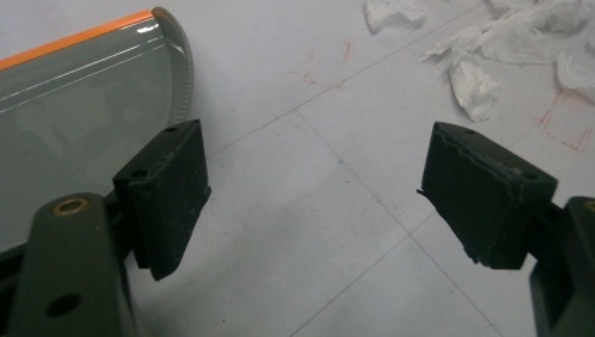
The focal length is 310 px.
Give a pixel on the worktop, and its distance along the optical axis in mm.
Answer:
(295,232), 145 mm

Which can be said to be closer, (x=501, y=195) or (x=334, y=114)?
(x=501, y=195)

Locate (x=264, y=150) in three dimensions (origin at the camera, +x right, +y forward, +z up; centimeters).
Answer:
(-1.8, 16.5, 1.0)

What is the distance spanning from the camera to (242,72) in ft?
0.627

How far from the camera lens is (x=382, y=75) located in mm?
195

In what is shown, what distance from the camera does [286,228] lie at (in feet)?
0.479

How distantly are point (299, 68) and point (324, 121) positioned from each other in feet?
0.144

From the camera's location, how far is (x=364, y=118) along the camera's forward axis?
178 millimetres

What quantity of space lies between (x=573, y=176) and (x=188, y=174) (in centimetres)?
19.9

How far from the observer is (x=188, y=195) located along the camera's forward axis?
0.301 feet

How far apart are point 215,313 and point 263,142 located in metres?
0.087

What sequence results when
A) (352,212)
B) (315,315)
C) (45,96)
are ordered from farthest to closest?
(45,96) → (352,212) → (315,315)

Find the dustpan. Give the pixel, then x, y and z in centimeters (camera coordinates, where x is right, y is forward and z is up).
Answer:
(77, 120), at (-12.2, 16.8, 2.7)

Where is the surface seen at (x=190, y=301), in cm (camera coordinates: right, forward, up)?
(-4.6, 12.9, -5.6)

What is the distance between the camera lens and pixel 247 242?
142 mm

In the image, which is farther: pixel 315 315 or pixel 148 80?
pixel 148 80

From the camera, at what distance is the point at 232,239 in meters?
0.142

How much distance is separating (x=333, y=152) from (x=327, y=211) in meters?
0.034

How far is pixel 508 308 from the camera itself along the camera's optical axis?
0.133 meters
